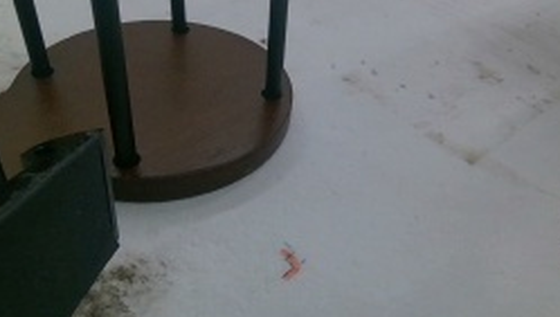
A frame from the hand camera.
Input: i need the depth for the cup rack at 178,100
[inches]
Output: 7
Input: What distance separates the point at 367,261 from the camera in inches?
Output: 6
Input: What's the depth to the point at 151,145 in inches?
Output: 7
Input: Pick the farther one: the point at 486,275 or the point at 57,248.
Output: point at 486,275
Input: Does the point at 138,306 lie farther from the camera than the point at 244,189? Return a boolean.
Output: False
